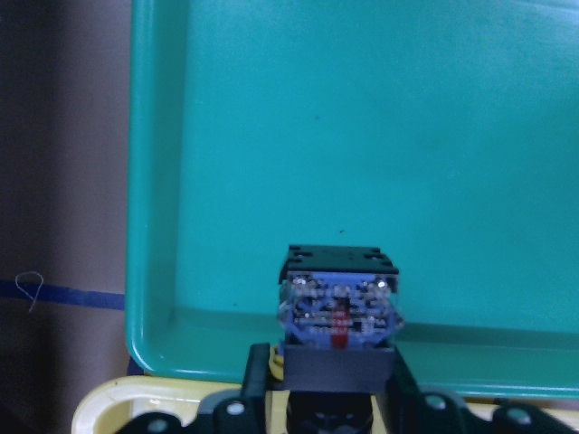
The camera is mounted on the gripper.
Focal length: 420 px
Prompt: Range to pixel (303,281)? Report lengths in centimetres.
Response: approx. 13.7 centimetres

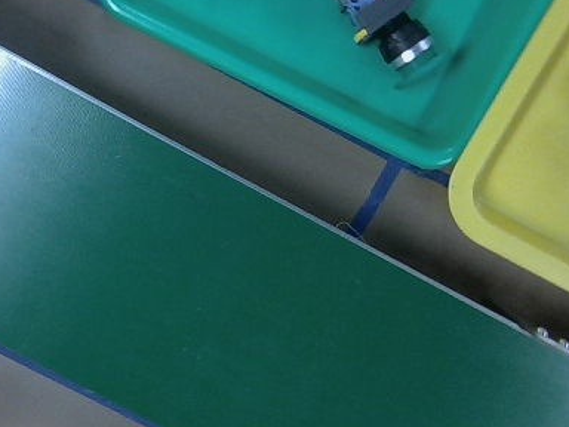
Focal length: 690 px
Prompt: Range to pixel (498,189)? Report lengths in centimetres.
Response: approx. 45.0 centimetres

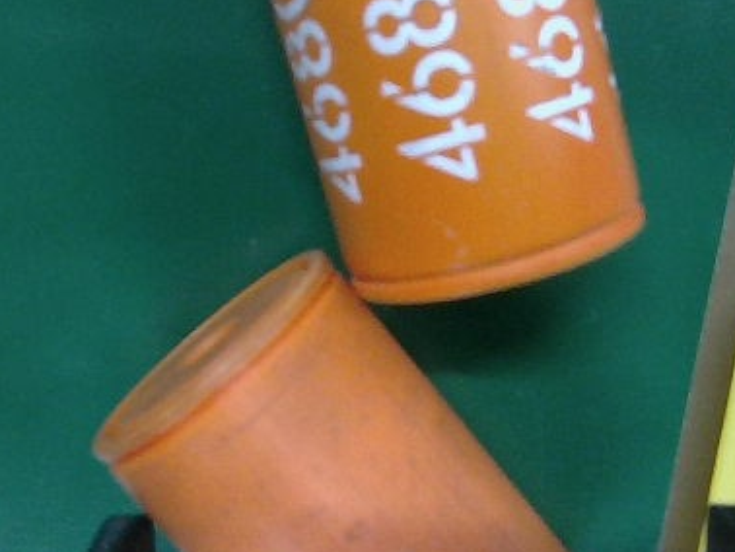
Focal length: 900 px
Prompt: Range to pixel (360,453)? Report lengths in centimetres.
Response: approx. 12.3 centimetres

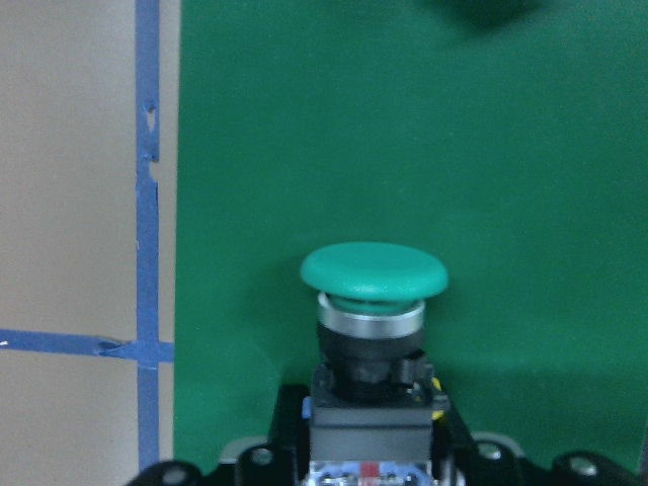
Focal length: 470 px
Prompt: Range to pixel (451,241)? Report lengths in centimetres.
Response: approx. 14.0 centimetres

